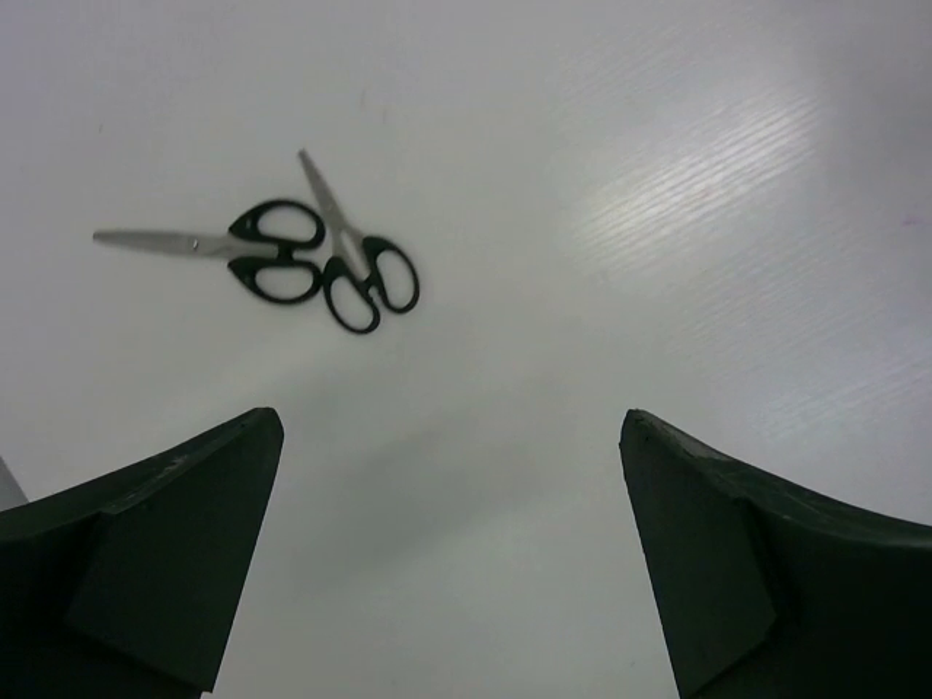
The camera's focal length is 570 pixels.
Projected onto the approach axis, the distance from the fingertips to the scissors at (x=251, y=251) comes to 19.1 cm.
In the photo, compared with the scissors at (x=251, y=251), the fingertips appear lower.
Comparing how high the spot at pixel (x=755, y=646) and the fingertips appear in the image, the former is lower.
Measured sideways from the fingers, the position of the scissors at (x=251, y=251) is 12.9 cm to the left.
